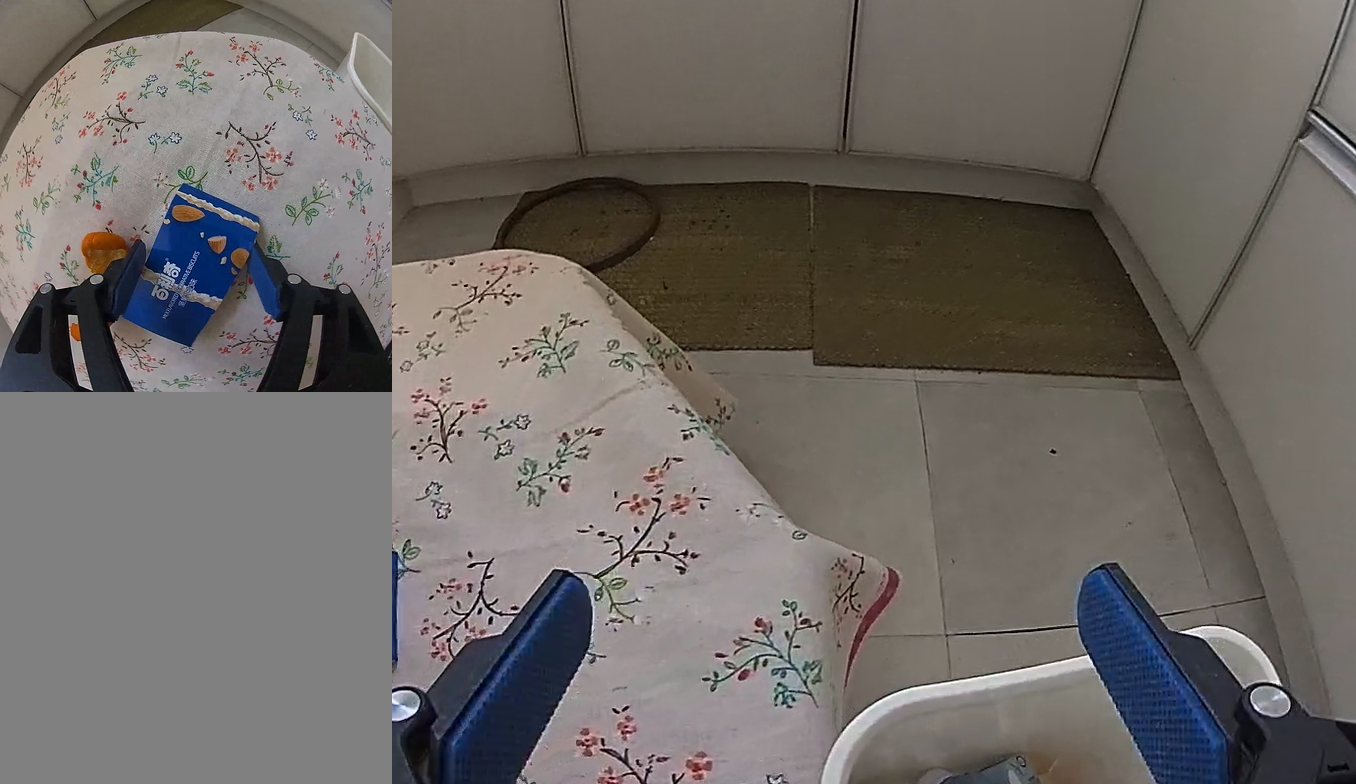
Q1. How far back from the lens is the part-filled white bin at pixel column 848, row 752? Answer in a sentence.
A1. From where the picture was taken, the part-filled white bin at pixel column 848, row 752 is about 7.7 inches away.

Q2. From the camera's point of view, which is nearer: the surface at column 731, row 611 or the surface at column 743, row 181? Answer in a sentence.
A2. Of the surface at column 731, row 611 and the surface at column 743, row 181, the lower depth value goes to the surface at column 731, row 611.

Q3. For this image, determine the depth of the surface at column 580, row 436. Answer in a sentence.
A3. From the viewpoint of this photo, the surface at column 580, row 436 is 10.9 inches away.

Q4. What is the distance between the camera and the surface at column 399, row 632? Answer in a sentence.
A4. The surface at column 399, row 632 is at a depth of 7.6 inches.

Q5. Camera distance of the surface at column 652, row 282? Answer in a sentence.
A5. From the viewpoint of this photo, the surface at column 652, row 282 is 29.3 inches away.

